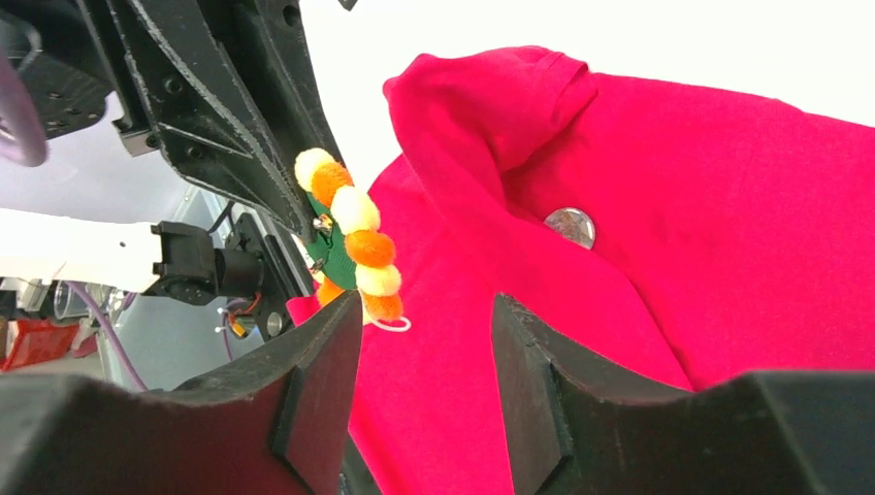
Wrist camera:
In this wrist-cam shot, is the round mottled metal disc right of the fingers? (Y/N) Y.
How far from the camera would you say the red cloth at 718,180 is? 297mm.
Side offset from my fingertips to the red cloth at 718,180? Right: 194mm.
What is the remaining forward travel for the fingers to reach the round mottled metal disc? 159mm.
